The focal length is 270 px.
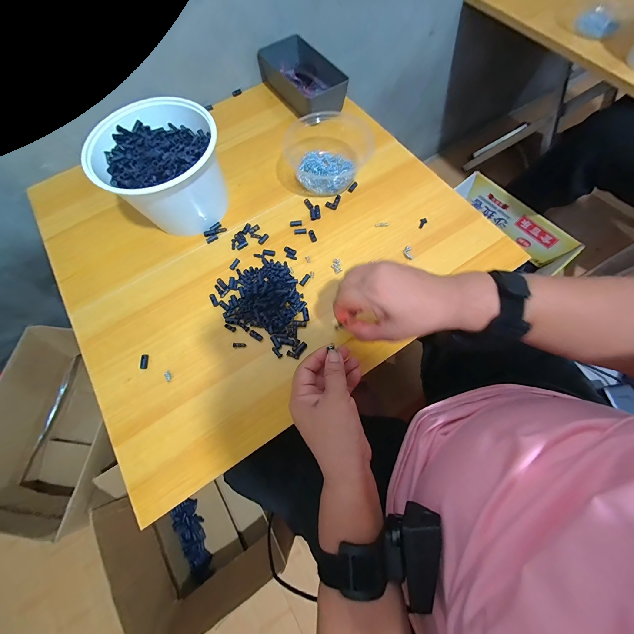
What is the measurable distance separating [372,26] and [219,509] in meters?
1.21

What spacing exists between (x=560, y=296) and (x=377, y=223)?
25.4 cm

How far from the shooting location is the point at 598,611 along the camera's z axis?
0.14 meters

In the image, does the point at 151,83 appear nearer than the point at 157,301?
No

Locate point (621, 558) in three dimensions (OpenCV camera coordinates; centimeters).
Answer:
(17.3, 13.7, 15.3)

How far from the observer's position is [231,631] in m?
0.62

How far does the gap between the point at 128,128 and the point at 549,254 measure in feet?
3.53

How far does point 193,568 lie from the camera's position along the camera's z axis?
2.117 feet

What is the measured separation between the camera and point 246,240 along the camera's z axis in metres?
0.42

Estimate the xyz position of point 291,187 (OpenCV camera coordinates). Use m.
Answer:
(-0.042, -0.216, 0.450)

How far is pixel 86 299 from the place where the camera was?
39.3cm

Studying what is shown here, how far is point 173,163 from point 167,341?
0.23m

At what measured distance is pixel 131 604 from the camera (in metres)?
0.46

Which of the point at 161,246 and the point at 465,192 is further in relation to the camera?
the point at 465,192

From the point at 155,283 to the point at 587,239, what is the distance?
1323mm

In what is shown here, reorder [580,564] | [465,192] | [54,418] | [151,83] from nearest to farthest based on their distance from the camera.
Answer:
[580,564] < [151,83] < [54,418] < [465,192]

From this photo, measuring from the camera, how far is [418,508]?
0.775 feet

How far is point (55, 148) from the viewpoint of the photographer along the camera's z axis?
442mm

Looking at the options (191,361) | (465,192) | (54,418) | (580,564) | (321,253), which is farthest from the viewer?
(465,192)

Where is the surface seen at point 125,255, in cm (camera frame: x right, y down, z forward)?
(-30.1, -9.8, 42.5)

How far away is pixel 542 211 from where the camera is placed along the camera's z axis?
0.79 metres

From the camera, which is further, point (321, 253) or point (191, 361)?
point (321, 253)

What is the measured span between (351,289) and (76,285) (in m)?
0.42
